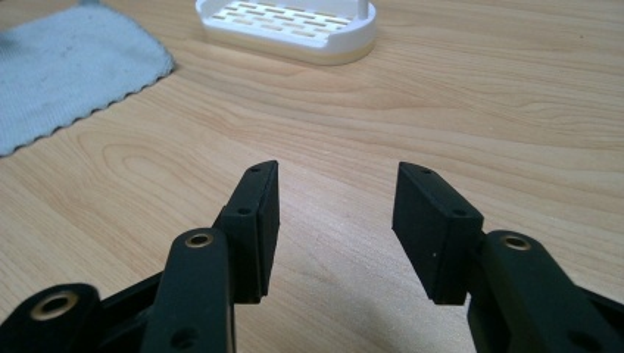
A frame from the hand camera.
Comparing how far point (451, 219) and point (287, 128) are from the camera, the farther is point (287, 128).
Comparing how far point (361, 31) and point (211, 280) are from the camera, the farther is point (361, 31).
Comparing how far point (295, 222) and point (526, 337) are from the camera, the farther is point (295, 222).
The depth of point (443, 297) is 7.9cm.
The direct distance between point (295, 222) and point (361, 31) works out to 15.3cm.
